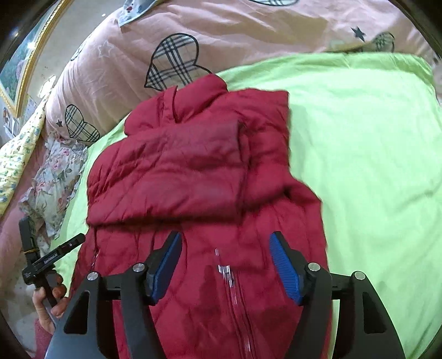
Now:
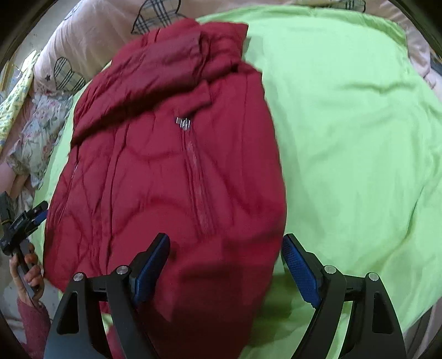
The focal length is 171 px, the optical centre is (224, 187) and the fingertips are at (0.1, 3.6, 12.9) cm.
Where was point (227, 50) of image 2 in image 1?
[273, 151]
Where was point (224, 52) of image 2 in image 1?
[269, 154]
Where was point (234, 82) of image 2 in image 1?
[288, 215]
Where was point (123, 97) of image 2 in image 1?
[143, 211]
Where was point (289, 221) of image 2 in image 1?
out of view
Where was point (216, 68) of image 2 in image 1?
[265, 192]
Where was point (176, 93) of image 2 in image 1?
[212, 220]
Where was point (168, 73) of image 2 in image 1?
[201, 193]
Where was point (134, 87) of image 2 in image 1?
[156, 204]
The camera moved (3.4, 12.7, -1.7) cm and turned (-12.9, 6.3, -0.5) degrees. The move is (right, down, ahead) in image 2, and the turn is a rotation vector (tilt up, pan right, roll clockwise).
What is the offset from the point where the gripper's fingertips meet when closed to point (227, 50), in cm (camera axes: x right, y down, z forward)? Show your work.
In image 1: (273, 151)
Lens distortion: too large to triangulate
Depth by eye ~ 19.9 cm
Right of the camera ~ 0.5 cm
Down from the camera ~ -21.1 cm
From the fingertips = (right, down, depth) - fingertips = (0.5, -21.1, 19.9) - (0.1, 3.6, 12.9) = (0.4, -24.7, 7.0) cm
Between the fingers? no
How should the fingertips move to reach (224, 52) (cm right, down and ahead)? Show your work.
In image 1: (269, 154)
Lens distortion: too large to triangulate
Depth by eye ~ 20.0 cm
Right of the camera ~ 0.0 cm
Down from the camera ~ -20.7 cm
From the fingertips = (right, down, depth) - fingertips = (0.0, -20.7, 20.0) - (0.1, 3.6, 12.9) = (-0.1, -24.3, 7.1) cm
Between the fingers? no
